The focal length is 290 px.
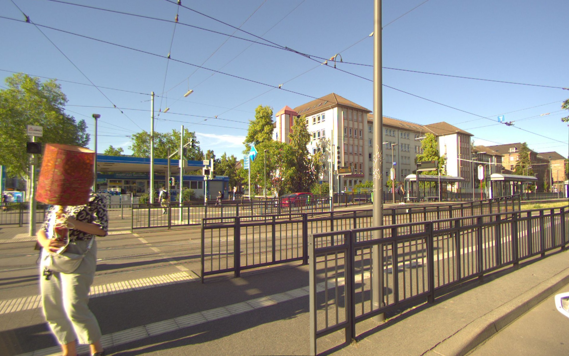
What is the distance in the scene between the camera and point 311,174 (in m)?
54.9

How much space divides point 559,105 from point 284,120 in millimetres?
48425

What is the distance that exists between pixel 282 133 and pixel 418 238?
54613mm

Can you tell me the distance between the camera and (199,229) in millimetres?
10687

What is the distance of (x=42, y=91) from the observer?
41650 mm

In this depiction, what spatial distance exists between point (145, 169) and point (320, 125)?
33.5 meters

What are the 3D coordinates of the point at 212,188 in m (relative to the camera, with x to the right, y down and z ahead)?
(-13.95, 1.44, 54.95)

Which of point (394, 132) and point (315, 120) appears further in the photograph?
point (394, 132)

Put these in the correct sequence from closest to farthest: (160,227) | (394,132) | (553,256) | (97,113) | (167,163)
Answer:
(553,256), (160,227), (97,113), (167,163), (394,132)

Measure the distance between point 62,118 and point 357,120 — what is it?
50.9 m

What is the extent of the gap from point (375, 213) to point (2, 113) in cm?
4874

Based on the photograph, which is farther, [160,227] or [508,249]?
[160,227]

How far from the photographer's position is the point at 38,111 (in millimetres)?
38985

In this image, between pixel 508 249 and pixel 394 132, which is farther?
pixel 394 132

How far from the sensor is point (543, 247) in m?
6.31

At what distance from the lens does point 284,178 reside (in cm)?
5513

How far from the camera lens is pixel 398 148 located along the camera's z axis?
76092 mm

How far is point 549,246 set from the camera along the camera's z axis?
673cm

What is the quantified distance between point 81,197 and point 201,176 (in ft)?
175

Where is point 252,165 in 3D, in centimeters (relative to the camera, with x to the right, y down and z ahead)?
(-557, -221, 4710)

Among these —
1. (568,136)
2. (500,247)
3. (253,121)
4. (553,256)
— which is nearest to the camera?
(500,247)

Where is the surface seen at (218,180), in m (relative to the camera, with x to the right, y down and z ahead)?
(-13.01, 0.11, 55.73)

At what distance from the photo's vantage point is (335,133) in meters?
55.6
